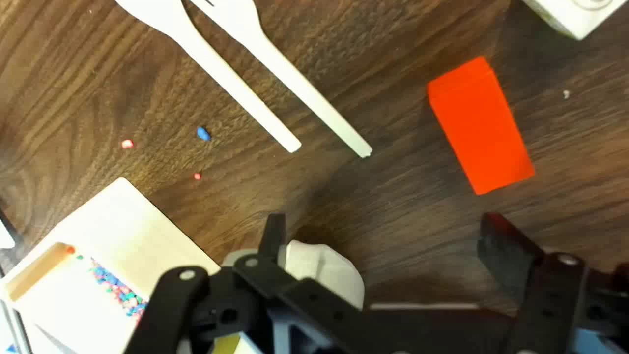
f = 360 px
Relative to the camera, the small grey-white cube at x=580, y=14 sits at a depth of 140 mm.
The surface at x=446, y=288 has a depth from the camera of 270 mm.
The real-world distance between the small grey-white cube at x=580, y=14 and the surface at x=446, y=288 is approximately 195 mm.
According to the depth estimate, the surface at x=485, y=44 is 178 mm from the camera.
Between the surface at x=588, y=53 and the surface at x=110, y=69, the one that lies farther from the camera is the surface at x=110, y=69.
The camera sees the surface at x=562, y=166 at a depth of 201 mm.
